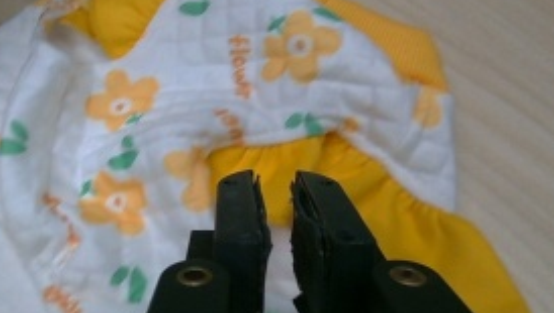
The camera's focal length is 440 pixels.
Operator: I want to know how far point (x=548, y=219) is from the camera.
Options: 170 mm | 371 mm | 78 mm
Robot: 170 mm
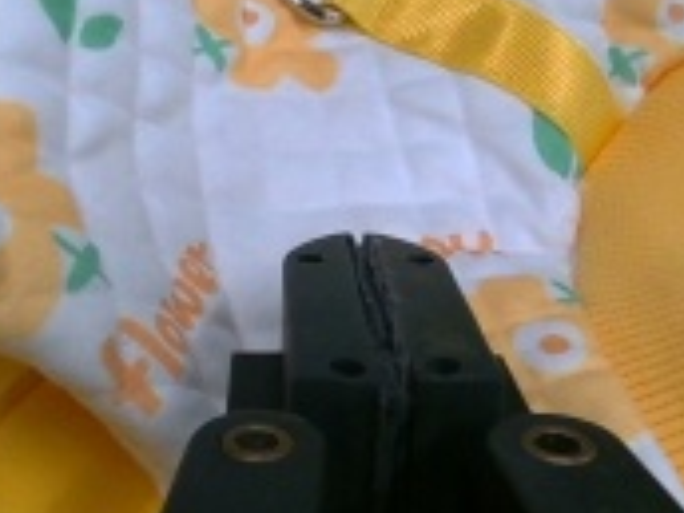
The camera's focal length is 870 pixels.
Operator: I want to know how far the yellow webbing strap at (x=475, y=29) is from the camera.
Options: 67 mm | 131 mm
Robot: 131 mm
